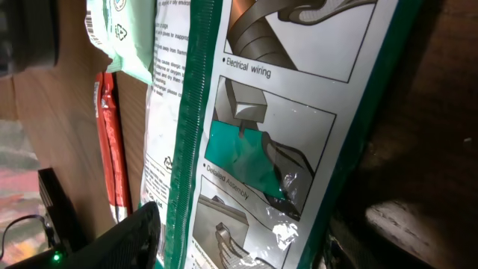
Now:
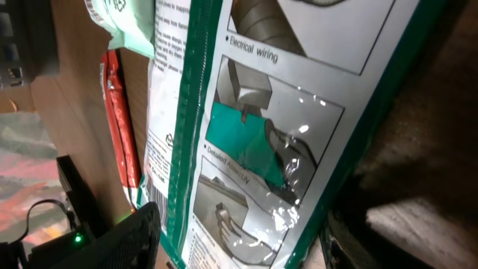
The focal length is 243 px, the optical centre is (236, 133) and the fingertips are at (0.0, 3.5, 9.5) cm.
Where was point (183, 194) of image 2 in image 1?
[182, 218]
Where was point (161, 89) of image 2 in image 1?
[160, 113]
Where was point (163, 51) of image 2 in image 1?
[162, 76]
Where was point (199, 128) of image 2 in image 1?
[198, 148]
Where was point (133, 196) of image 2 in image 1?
[120, 215]
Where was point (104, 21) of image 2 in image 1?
[104, 45]
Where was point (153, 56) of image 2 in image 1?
[151, 83]
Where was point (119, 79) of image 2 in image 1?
[114, 99]
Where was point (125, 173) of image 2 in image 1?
[113, 192]
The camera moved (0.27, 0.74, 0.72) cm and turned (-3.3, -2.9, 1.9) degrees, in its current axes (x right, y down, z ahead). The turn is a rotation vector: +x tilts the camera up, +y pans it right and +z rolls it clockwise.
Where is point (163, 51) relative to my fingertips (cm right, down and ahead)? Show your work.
Match in image 1: (162, 76)
Lens distortion: small, but there's too little parallax to triangulate reliably
Depth by eye: about 13.0 cm
Right of the camera = (x - centre x) * depth / focal length = (163 - 236) * 13.0 / 243 = -3.9 cm
Down from the camera = (y - centre y) * depth / focal length = (51 - 133) * 13.0 / 243 = -4.4 cm
From the fingertips = (right, down, depth) - fingertips = (-3.9, -4.4, 13.0) - (0.0, 3.5, 9.5) = (-3.9, -7.9, 3.5) cm
Would the fingertips close on that exact spot? no
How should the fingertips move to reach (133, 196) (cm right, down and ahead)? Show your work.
Match in image 1: (120, 215)
Lens distortion: small
With the camera's turn undone = (120, 215) rotated by (3.3, 2.9, -1.9) degrees = (139, 202)
Parallax in x = 139 - 133 = 6 px, too small to triangulate
Depth by eye: about 22.9 cm
Right of the camera = (x - centre x) * depth / focal length = (133 - 236) * 22.9 / 243 = -9.7 cm
Down from the camera = (y - centre y) * depth / focal length = (196 - 133) * 22.9 / 243 = 5.9 cm
From the fingertips = (right, down, depth) - fingertips = (-9.7, 5.9, 22.9) - (0.0, 3.5, 9.5) = (-9.7, 2.4, 13.4) cm
Would the fingertips close on that exact spot? no
